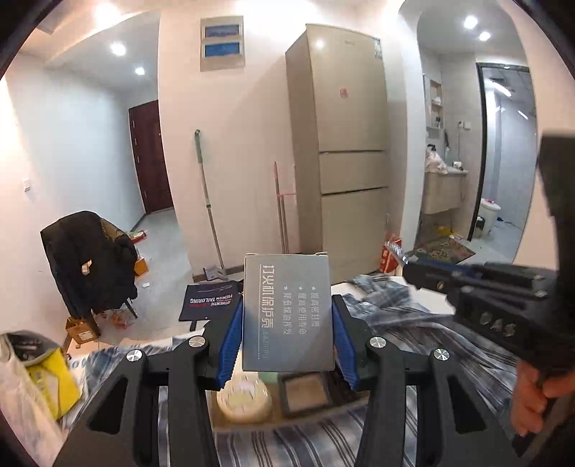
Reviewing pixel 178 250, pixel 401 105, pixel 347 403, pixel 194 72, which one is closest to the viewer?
pixel 347 403

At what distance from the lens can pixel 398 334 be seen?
35.2 centimetres

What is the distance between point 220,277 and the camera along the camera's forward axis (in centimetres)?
175.6

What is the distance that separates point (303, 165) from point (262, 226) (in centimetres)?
58.6

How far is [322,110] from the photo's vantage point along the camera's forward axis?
1045 millimetres

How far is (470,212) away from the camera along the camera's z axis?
189.3 cm

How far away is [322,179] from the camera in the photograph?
4.024 ft

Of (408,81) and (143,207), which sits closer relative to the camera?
(408,81)

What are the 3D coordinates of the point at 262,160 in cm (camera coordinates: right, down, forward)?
(-17.9, -59.9, 153.5)

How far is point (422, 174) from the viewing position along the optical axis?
1519mm

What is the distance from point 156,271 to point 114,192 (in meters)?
1.677

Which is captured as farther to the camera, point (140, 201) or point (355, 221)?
point (140, 201)

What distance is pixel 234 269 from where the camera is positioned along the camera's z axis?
1835 mm

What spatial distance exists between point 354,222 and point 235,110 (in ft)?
3.745

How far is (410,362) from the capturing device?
62mm

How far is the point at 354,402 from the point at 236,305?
24.4 centimetres

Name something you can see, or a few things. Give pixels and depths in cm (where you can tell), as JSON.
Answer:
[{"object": "beige fridge", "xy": [344, 151], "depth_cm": 118.2}, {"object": "round pale tin", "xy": [244, 397], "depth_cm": 23.0}, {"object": "blue striped cloth", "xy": [449, 345], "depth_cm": 28.8}, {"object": "dark square case", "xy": [305, 393], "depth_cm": 27.3}, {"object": "black coat", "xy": [90, 266]}, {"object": "cardboard storage box", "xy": [248, 422], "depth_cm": 21.3}]

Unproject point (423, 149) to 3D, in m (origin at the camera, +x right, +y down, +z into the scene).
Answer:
(1.096, -0.746, 1.420)
